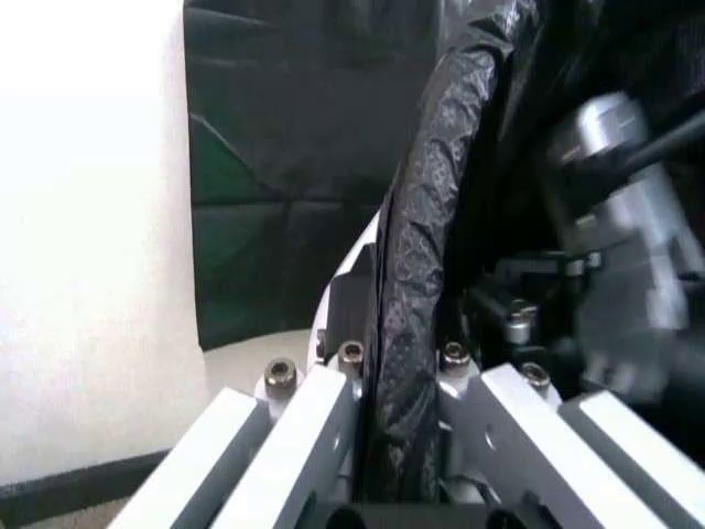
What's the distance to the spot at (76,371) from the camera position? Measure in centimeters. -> Roughly 35.7 cm
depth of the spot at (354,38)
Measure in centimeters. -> Roughly 31.8 cm
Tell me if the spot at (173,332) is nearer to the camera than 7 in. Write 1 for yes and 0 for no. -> 0
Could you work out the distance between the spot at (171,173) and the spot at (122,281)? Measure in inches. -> Roughly 3.7 in
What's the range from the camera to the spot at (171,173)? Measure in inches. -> Roughly 12.7 in
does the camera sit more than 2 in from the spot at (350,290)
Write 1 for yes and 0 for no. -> 1
